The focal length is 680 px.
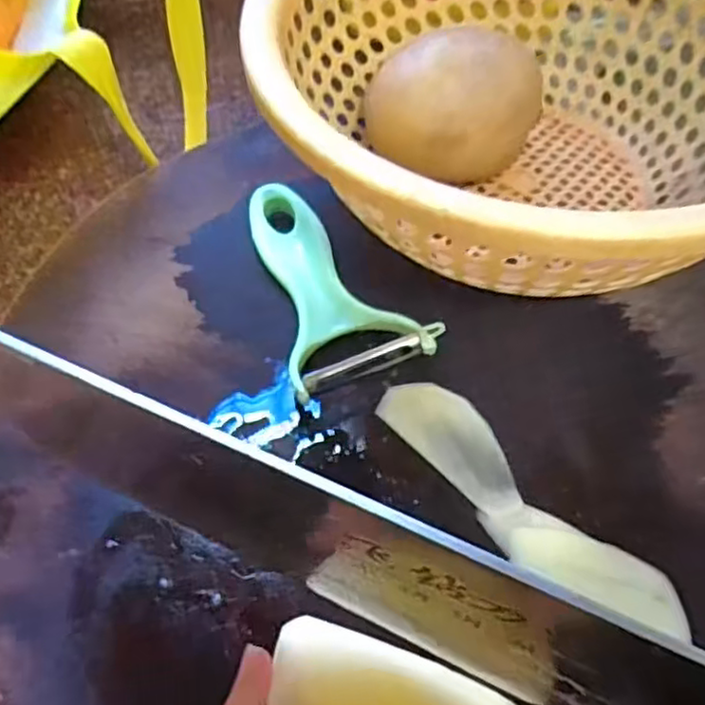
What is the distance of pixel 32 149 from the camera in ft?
1.405

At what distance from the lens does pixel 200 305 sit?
1.017 feet

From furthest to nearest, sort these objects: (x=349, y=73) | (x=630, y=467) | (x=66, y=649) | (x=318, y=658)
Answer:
(x=349, y=73) > (x=630, y=467) > (x=66, y=649) > (x=318, y=658)

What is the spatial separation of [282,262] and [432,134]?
87mm

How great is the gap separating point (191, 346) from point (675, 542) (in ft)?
0.668

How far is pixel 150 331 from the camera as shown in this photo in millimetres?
299

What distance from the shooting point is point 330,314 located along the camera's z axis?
294 mm

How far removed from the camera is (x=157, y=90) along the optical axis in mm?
465

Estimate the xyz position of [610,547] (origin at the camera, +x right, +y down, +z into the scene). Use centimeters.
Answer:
(9.0, 6.8, 23.9)

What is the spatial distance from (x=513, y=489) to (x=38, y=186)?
1.104 ft

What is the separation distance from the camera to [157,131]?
438mm

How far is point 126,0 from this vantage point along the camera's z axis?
518mm

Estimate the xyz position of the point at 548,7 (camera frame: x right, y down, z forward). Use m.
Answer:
(0.104, -0.182, 0.359)

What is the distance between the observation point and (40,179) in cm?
41.7

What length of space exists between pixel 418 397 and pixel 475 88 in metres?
0.131

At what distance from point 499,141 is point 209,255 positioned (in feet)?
0.473

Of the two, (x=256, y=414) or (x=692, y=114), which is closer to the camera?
(x=256, y=414)

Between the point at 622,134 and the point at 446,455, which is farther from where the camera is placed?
the point at 622,134

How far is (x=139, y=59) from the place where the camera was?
48.6 centimetres

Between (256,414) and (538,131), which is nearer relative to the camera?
(256,414)

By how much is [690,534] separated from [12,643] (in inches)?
9.40

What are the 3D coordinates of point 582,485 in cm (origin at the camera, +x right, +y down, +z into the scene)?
(8.5, 4.9, 25.4)

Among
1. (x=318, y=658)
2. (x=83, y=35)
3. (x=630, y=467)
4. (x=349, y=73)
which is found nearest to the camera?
(x=318, y=658)
